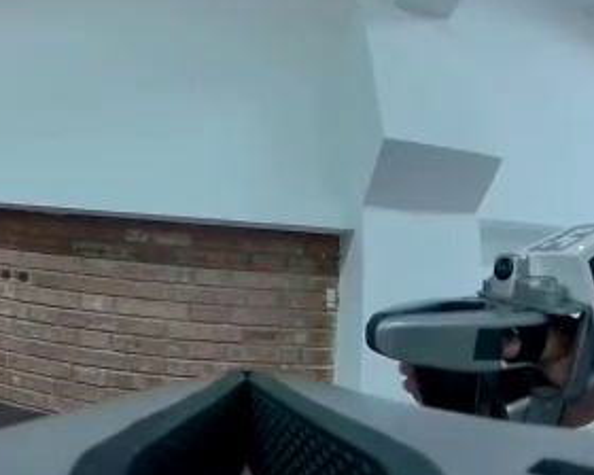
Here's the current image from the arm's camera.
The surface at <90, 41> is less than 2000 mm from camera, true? yes
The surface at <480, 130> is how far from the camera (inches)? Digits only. 34.6
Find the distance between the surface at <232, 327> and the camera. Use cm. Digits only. 97.5
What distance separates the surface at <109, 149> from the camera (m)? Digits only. 0.829
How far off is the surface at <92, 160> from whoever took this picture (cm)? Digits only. 81.3
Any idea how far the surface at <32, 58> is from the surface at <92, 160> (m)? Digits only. 0.529
